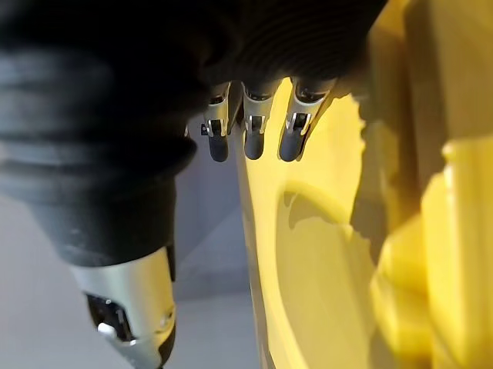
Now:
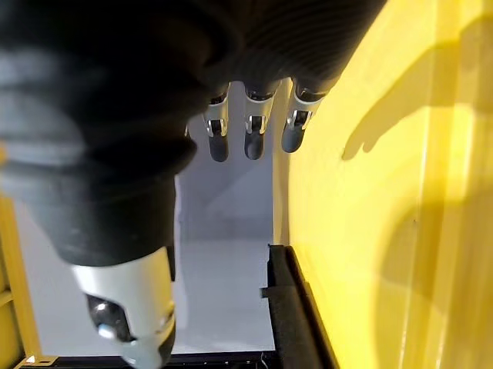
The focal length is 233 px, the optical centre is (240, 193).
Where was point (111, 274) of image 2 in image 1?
on the gripper
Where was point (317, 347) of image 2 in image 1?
out of view
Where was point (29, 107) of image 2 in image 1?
on the gripper
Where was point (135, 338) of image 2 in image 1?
on the gripper
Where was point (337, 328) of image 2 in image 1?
out of view
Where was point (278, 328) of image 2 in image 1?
out of view
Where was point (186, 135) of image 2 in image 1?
on the gripper
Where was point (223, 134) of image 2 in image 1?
on the gripper
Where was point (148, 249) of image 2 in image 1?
on the gripper
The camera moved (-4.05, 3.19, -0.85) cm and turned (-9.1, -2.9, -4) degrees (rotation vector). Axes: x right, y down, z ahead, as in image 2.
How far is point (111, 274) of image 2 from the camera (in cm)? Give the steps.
Match in image 1: it moves with the camera, so can't triangulate
Estimated depth ≈ 5.5 cm
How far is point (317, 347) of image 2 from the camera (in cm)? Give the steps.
Match in image 1: out of view, so can't triangulate
Estimated depth ≈ 25.5 cm
